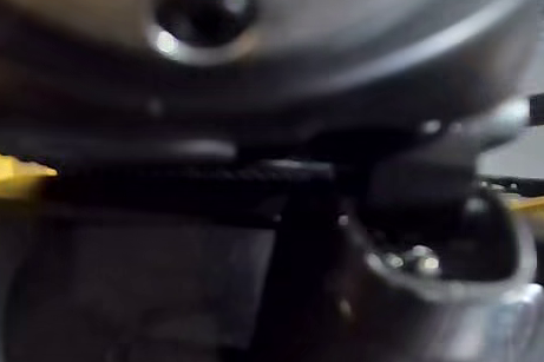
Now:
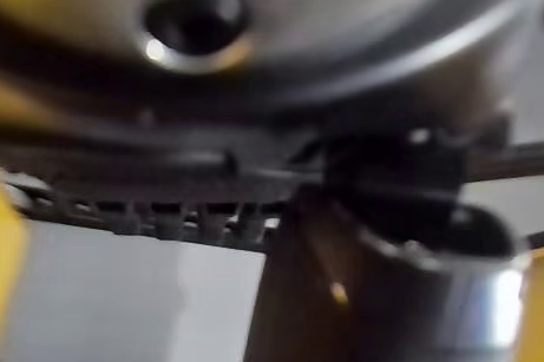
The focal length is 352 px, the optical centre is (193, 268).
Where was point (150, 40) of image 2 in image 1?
moved
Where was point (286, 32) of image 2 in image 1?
moved
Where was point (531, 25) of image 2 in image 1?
on the gripper
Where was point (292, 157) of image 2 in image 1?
on the gripper
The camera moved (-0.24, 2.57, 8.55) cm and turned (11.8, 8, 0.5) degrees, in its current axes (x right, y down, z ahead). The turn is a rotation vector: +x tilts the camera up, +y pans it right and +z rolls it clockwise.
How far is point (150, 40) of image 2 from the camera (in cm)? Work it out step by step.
Same point in image 1: it moved, so can't triangulate
Estimated depth ≈ 4.6 cm
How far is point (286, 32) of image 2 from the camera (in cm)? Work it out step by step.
Same point in image 1: it moved, so can't triangulate
Estimated depth ≈ 4.4 cm
